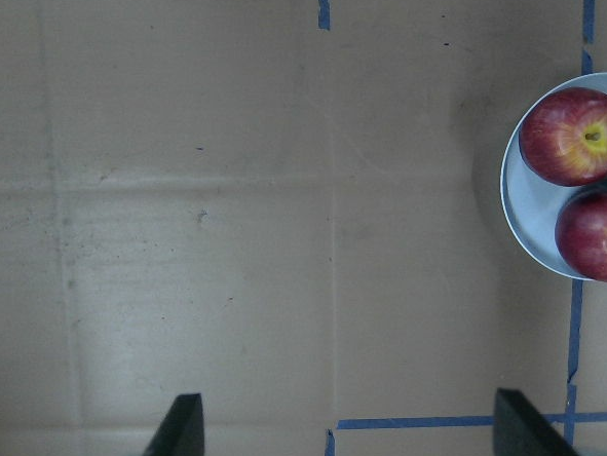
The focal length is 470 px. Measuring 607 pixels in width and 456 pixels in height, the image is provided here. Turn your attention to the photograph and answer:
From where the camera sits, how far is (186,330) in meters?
0.45

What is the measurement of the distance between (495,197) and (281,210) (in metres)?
0.20

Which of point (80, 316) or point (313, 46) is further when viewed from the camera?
point (80, 316)

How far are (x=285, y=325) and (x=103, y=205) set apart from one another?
200 mm

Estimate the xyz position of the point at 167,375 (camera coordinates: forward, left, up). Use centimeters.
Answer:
(45.6, 12.9, -14.1)

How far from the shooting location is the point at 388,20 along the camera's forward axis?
16.39 inches

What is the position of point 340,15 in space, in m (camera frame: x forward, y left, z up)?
(0.416, -0.033, 0.187)

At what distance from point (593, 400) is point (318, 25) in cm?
44.2

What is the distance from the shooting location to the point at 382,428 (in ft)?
1.51

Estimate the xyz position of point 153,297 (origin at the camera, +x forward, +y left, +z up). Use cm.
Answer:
(44.7, 14.0, -6.5)

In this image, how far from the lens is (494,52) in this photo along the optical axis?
0.42 meters

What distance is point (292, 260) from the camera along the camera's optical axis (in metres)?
0.44

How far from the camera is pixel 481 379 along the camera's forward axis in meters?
0.46

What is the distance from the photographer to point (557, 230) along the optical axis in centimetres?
41.6

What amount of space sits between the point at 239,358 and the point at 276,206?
0.15m

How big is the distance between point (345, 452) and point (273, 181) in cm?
27.4

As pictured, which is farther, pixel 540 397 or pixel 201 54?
pixel 540 397

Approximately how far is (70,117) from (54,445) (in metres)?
0.31

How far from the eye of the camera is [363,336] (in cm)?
45.1

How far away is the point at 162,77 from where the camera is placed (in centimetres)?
42.4
